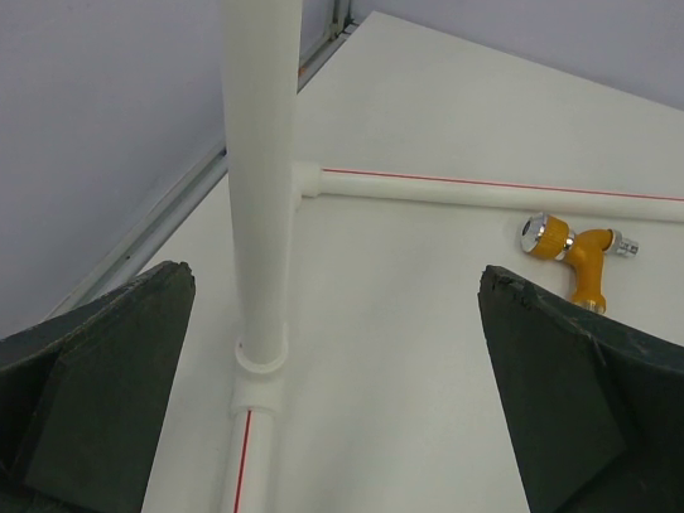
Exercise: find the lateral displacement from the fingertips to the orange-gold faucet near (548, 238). Right by 7.0 inches.
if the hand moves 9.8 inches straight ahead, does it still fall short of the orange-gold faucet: No.
